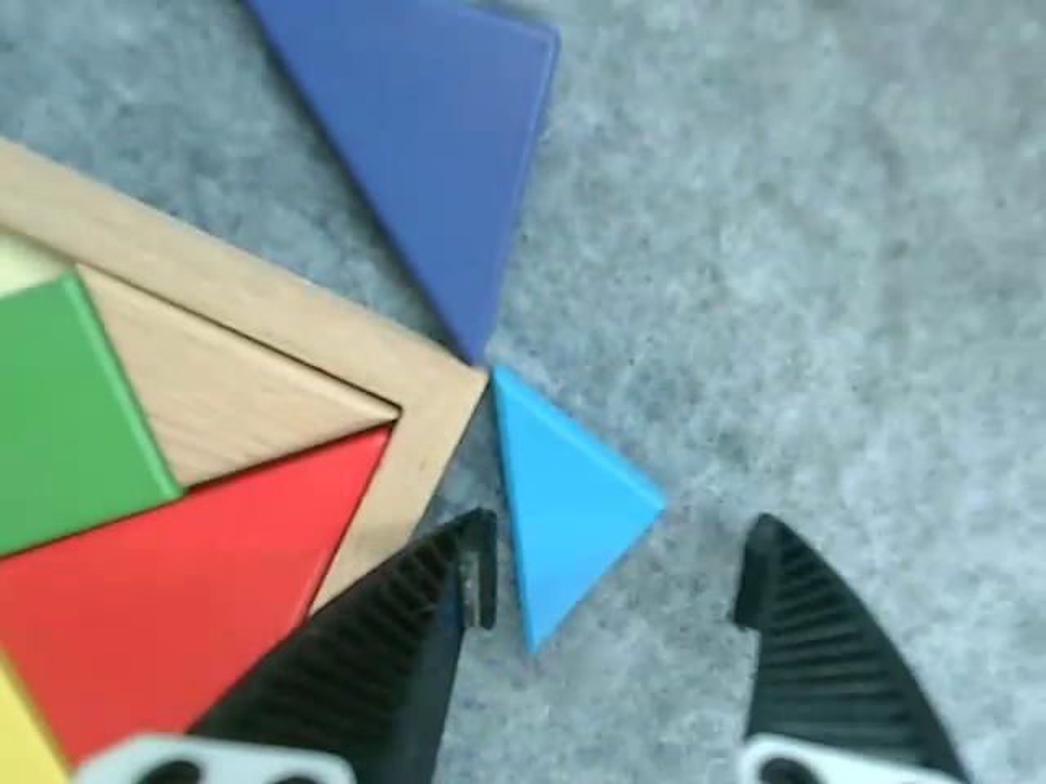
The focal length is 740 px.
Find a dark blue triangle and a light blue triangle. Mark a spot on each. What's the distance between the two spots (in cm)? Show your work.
Dark blue triangle: at (417, 131), depth ≈ 10.0 cm
Light blue triangle: at (564, 492), depth ≈ 11.4 cm
Difference in the image plane ≈ 5.5 cm
Depth difference = 11.4 − 10.0 = 1.4 cm
Total distance = √(difference in the image plane² + depth difference²) = √(5.5² + 1.4²) = 5.7 cm
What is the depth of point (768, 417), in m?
0.12
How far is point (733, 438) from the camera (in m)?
0.12
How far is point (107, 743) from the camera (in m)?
0.12
